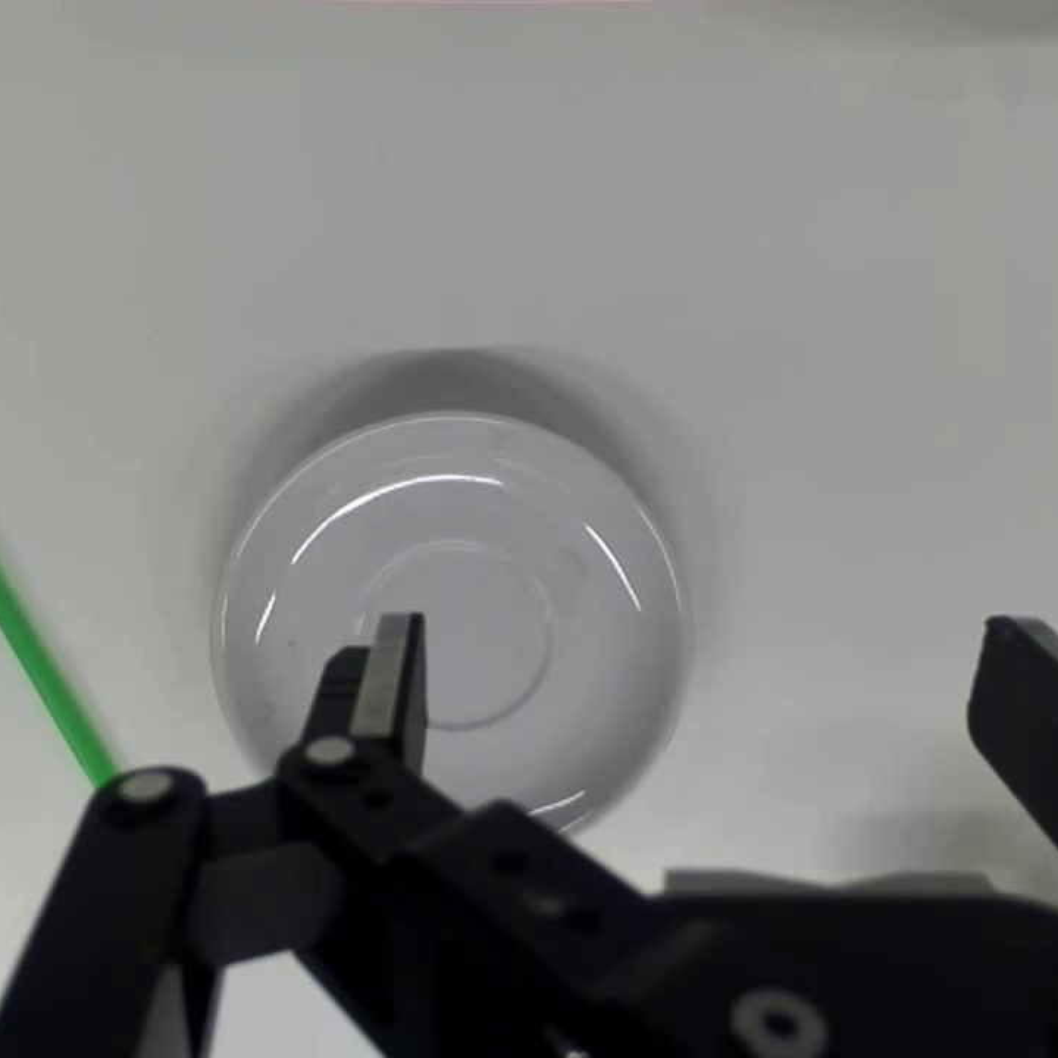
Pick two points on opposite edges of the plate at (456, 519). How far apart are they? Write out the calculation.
Actual size ≈ 14.6 cm
Edges: (227, 563), (686, 652)
Size in pixels = sqrt((686 - 227)^2 + (652 - 563)^2) = 468 px
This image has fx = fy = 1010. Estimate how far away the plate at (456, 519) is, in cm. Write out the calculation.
Distance = focal length * actual size / size in pixels = 1010 * 14.6 / 468 = 31.5 cm
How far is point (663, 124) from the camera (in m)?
0.288
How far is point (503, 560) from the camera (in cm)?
31.4
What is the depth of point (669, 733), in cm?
32.2
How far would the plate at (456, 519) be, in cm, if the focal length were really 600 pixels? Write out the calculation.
Distance = focal length * actual size / size in pixels = 600 * 14.6 / 468 = 18.7 cm
